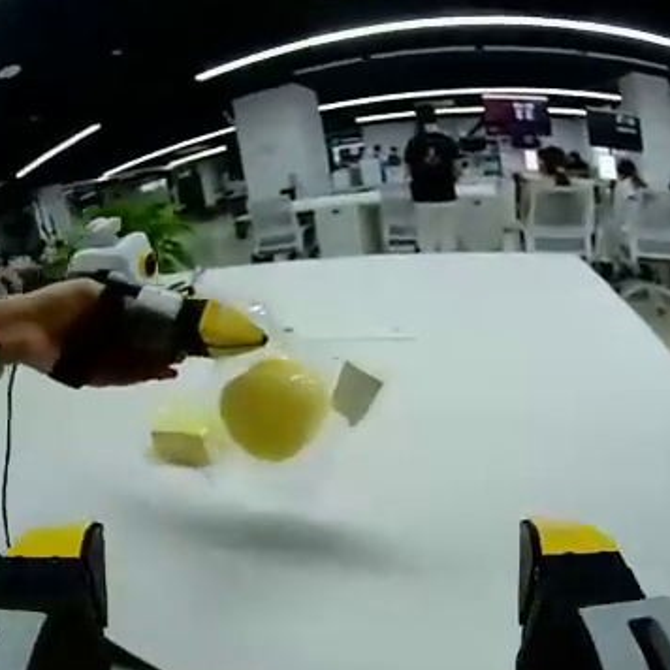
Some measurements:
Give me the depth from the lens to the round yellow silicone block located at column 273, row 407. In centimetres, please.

Estimated at 28.0 cm.

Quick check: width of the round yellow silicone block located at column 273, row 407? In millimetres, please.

77 mm or so.

